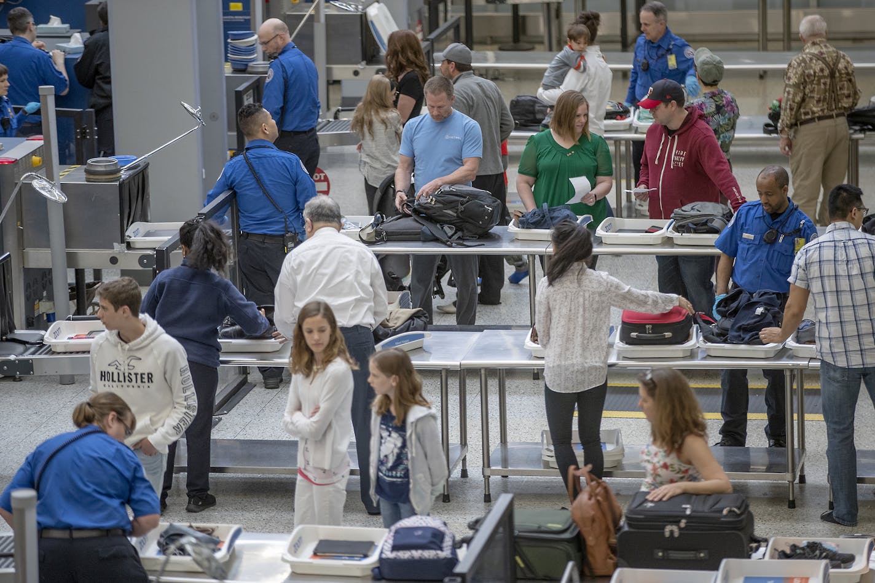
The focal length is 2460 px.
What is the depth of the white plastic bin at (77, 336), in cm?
1325.8
